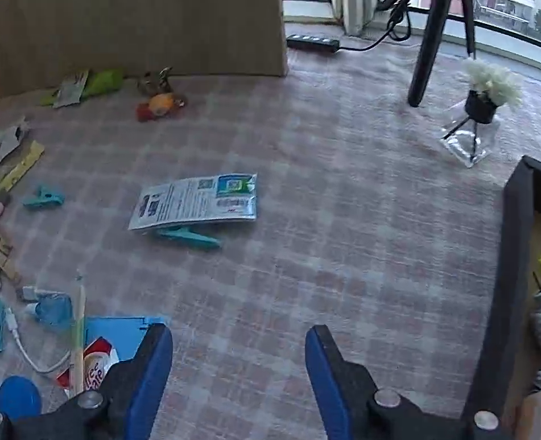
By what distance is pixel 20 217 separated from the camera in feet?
1.063

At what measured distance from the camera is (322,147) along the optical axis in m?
0.315

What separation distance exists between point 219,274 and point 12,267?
21.9 cm

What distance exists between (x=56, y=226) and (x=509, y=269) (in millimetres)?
407

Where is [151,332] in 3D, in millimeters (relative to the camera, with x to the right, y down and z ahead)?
(-39, 37, 105)

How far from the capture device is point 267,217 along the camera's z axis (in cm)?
28.4

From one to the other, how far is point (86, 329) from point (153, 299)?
64 millimetres

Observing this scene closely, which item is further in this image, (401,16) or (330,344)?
(401,16)

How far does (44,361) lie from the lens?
23.8cm

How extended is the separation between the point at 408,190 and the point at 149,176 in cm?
23.9

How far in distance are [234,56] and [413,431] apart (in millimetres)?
393

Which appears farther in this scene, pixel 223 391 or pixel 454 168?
pixel 454 168

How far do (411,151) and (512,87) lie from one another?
0.380 ft

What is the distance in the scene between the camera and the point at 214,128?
0.345 metres

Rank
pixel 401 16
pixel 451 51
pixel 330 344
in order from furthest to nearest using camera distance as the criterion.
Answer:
pixel 451 51, pixel 401 16, pixel 330 344

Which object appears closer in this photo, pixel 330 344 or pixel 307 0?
pixel 330 344

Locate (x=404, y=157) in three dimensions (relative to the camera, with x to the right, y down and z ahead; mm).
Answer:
(122, -58, 300)

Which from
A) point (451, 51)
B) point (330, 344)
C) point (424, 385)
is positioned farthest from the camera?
point (451, 51)

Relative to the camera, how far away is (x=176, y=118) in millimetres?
362

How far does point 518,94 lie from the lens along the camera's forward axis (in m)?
0.222

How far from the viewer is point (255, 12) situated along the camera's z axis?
1.060 feet

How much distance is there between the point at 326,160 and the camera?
0.307 meters

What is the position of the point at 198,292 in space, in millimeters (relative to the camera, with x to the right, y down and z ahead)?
(-54, 55, 258)
